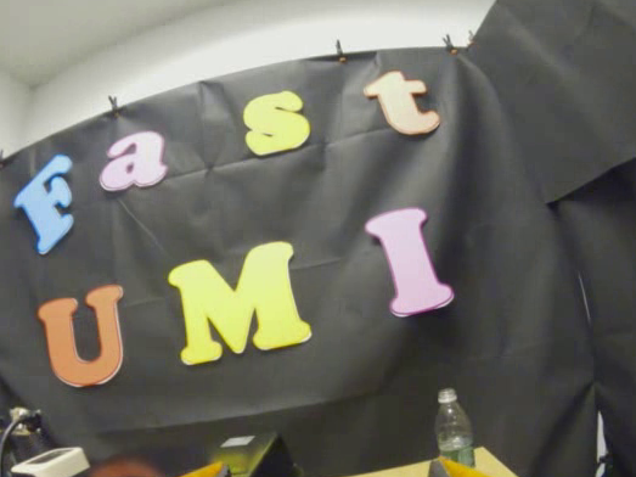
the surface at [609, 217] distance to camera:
74 centimetres.
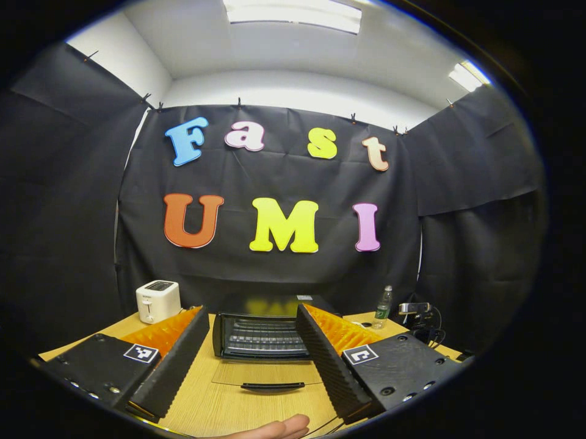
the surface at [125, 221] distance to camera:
72 centimetres.
